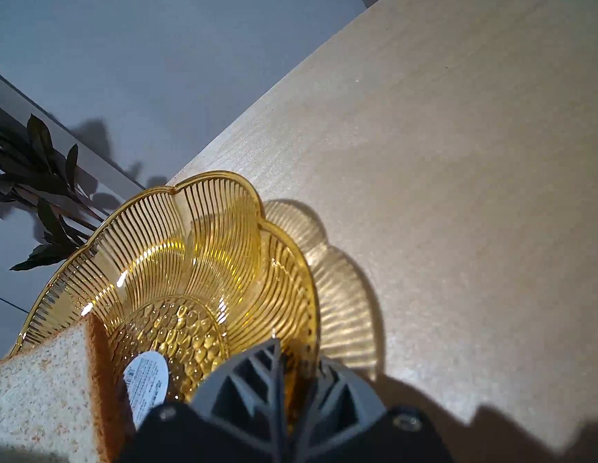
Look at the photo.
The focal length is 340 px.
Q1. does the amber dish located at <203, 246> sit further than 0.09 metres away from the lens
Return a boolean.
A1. True

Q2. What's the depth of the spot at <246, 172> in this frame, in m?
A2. 0.233

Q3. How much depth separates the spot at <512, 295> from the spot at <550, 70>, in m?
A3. 0.034

